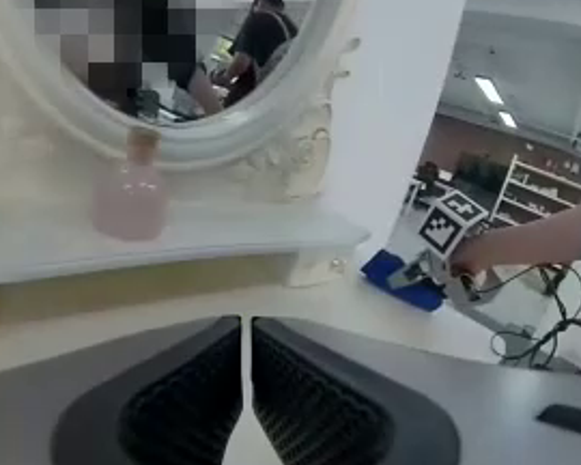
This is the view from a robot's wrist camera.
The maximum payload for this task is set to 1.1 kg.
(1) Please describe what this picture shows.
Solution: A gripper with two dark jaws faces a cream-coloured dressing table with an ornate mirror and a pink bottle on its shelf, while a person's arm reaches in from the right beside a blue item.
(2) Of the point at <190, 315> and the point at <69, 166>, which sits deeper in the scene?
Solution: the point at <190, 315>
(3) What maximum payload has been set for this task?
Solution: 1.1 kg
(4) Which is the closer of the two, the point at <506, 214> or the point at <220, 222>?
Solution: the point at <220, 222>
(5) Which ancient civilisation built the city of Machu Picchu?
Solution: The Inca civilisation
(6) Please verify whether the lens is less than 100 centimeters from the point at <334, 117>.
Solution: yes
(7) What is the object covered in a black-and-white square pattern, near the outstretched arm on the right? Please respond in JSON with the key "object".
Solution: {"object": "cube with fiducial markers"}
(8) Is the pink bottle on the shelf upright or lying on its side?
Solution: Upright
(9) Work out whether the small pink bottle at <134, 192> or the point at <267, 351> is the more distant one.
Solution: the small pink bottle at <134, 192>
